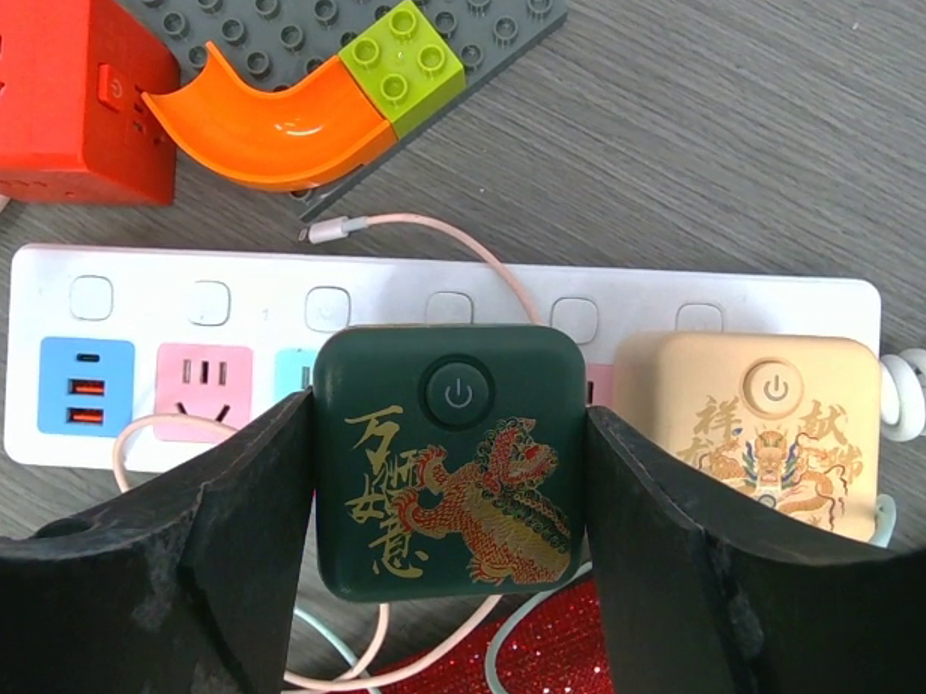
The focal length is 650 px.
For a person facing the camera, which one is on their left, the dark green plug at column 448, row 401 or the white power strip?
The dark green plug
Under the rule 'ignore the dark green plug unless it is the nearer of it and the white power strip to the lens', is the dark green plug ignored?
No
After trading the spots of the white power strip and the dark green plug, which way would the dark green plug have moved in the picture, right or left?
Left
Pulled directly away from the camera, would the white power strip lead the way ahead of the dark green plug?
Yes
